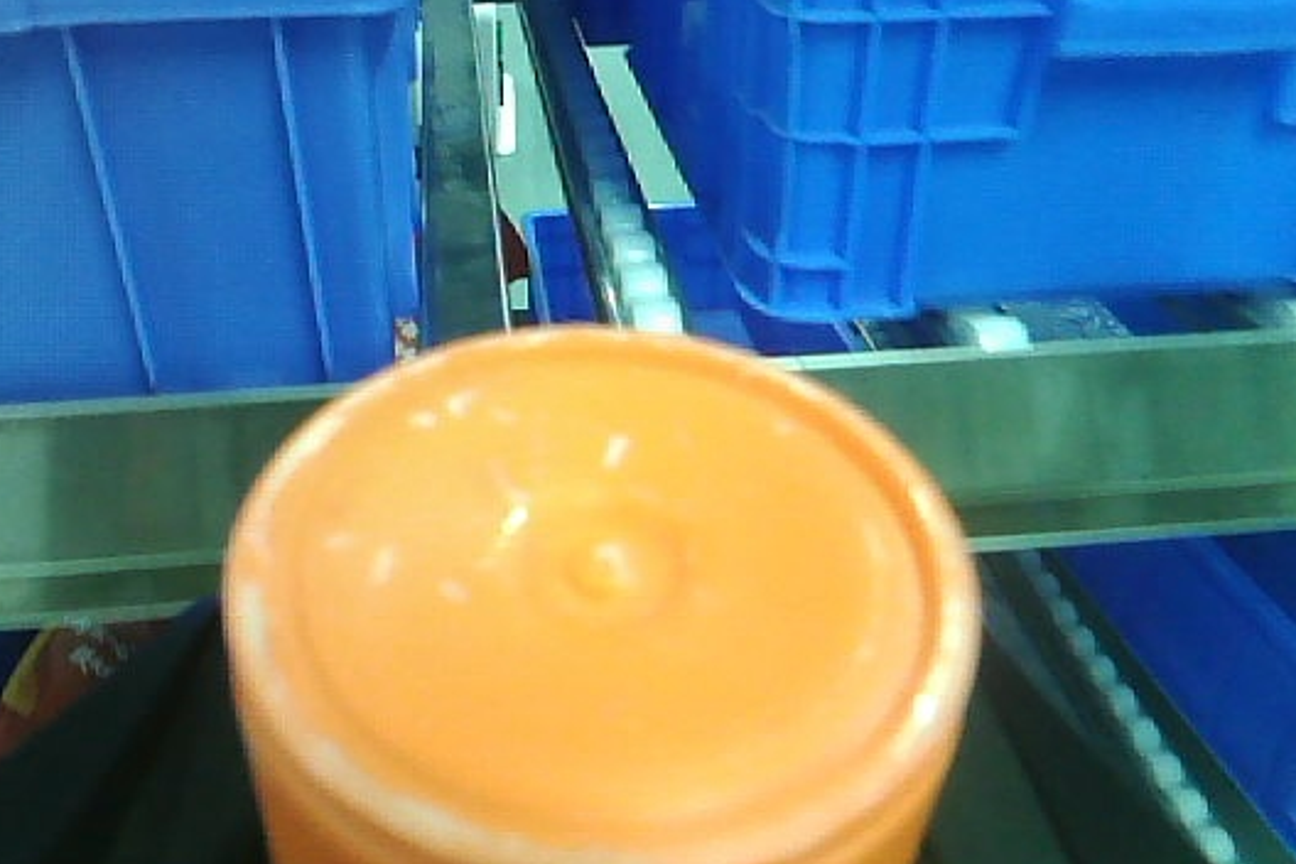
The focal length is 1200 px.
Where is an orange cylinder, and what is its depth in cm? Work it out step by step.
Pixel: (602, 624)
Edges: (229, 649), (975, 649)
Span in pixels = 975 - 229 = 746 px
Physical span: about 4.9 cm
Depth = focal length * physical span / span in pixels = 1200 * 4.9 / 746 = 7.9 cm
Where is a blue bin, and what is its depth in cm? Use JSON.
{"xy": [111, 18], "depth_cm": 37.0}
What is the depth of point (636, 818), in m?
0.069
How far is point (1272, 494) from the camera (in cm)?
50.2
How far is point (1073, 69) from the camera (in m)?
0.468
